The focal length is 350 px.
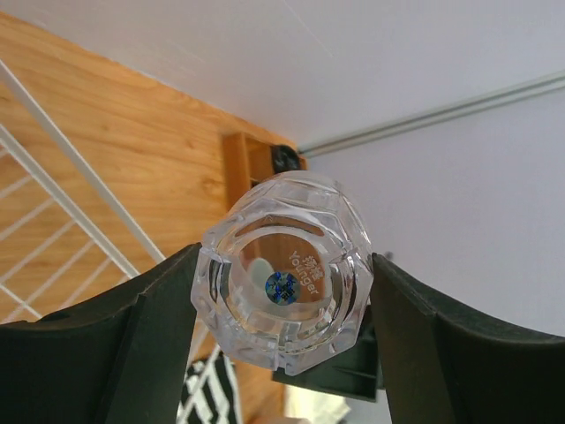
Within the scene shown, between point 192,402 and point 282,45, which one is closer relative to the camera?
point 192,402

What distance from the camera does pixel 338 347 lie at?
129 mm

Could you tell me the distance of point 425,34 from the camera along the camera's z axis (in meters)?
0.507

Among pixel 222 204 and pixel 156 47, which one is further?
pixel 222 204

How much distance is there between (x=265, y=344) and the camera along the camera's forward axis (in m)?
0.127

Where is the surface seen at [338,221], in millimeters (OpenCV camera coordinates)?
(19, 2, 131)

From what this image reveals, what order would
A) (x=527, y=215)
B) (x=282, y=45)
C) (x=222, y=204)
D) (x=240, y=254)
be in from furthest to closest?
(x=527, y=215)
(x=222, y=204)
(x=282, y=45)
(x=240, y=254)

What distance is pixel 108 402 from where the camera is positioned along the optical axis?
0.073 metres

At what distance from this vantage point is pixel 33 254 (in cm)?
33.2

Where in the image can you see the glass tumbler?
(282, 283)

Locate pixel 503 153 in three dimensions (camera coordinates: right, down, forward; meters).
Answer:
(0.472, -0.135, 0.747)

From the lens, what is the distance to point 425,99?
2.458 ft

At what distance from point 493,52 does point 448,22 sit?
0.157 meters

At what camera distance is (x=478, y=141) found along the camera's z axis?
0.771 metres

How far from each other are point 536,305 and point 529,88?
45.6 centimetres

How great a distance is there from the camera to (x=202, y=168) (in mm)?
577

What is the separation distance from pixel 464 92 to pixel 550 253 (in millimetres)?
380

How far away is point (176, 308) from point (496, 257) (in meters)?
0.808
